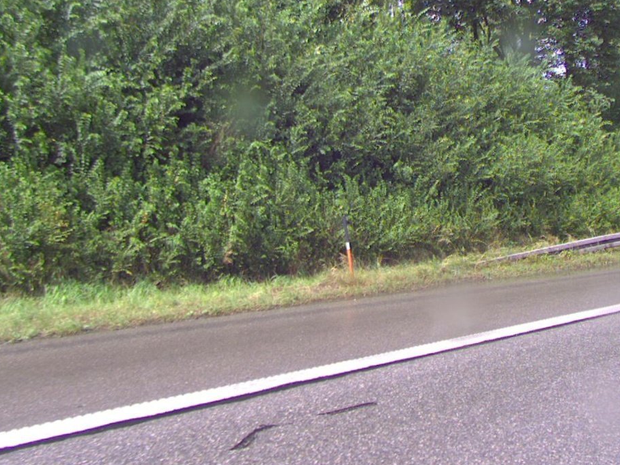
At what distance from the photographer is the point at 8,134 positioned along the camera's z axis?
10.9 m

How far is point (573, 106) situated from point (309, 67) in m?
12.2

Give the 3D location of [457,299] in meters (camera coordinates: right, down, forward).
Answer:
(2.11, 0.91, 9.74)

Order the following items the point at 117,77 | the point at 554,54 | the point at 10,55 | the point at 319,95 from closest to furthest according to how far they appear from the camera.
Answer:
the point at 10,55 → the point at 117,77 → the point at 319,95 → the point at 554,54

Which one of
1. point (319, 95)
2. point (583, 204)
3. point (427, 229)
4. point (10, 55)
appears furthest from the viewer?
point (583, 204)

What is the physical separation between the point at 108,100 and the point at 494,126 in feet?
35.7

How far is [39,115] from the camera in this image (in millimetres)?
10746

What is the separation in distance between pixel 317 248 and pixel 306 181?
131 cm

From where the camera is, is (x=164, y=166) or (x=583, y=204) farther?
(x=583, y=204)

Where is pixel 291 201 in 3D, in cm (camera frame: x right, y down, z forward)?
(-35, -58, 1325)

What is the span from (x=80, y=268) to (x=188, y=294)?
1972 millimetres

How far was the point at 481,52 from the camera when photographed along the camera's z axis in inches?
741

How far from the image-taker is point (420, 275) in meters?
11.4

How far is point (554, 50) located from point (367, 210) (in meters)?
14.1

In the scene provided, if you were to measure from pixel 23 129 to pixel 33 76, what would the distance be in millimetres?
1786

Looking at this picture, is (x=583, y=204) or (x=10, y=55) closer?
(x=10, y=55)

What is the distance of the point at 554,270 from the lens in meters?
13.6

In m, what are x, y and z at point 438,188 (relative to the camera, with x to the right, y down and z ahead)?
(3.24, -1.07, 17.02)

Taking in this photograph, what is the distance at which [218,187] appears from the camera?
1219 centimetres

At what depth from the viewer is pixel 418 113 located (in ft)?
55.8

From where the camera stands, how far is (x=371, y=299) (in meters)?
10.1

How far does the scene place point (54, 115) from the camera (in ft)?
35.1
